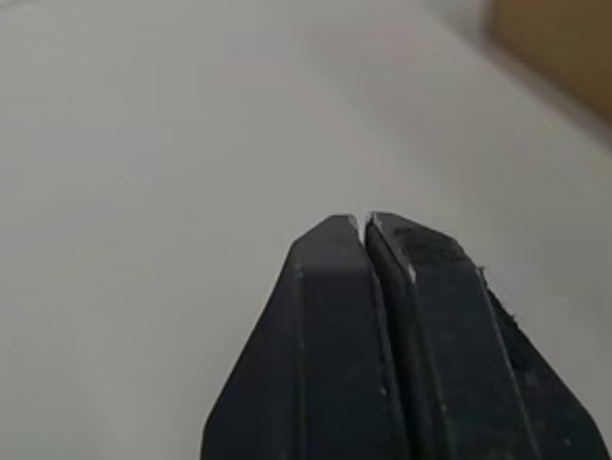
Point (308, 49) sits 18.9 cm from the camera.
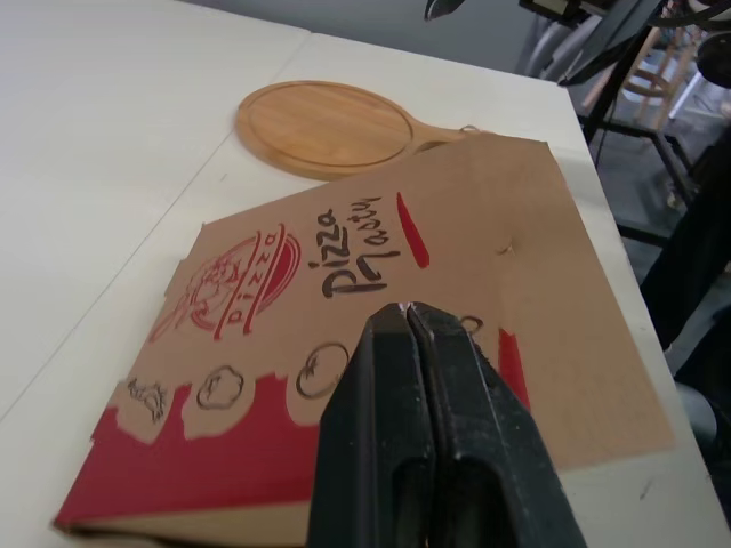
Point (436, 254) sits 17.0 cm from the camera.
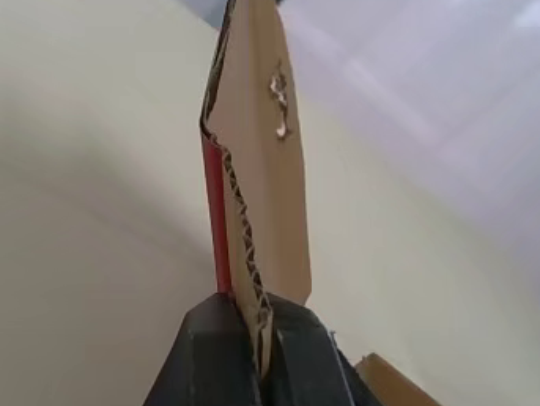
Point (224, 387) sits 6.6 cm from the camera.
